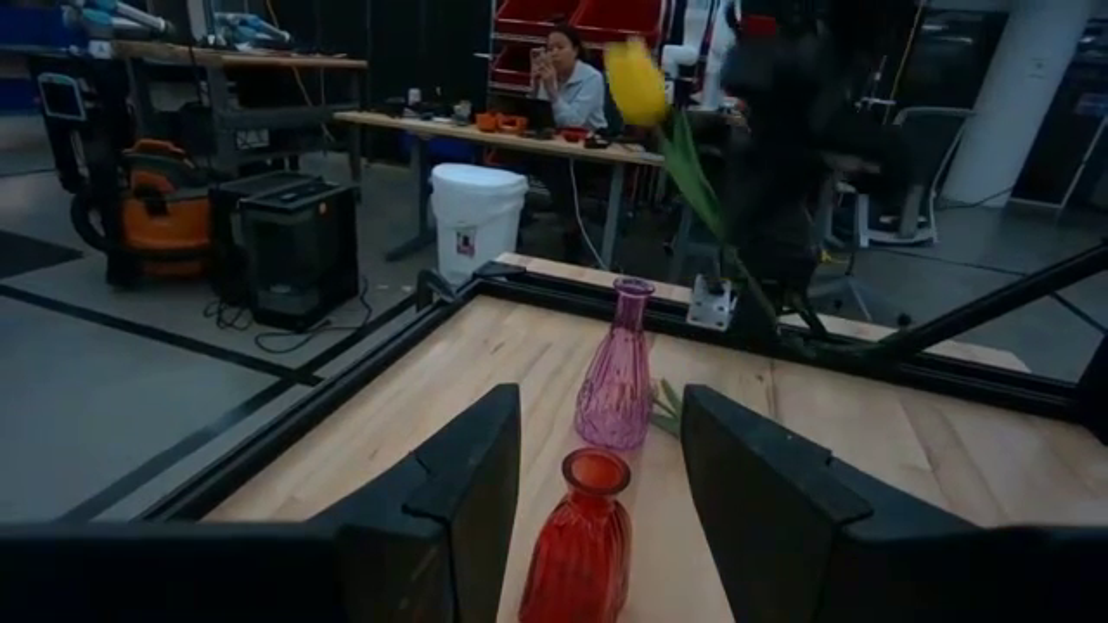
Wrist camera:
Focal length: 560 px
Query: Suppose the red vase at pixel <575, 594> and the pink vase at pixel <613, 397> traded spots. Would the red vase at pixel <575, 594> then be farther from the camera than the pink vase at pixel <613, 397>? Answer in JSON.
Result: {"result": "yes"}
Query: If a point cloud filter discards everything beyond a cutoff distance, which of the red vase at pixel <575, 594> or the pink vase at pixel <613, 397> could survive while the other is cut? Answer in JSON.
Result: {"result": "the red vase"}
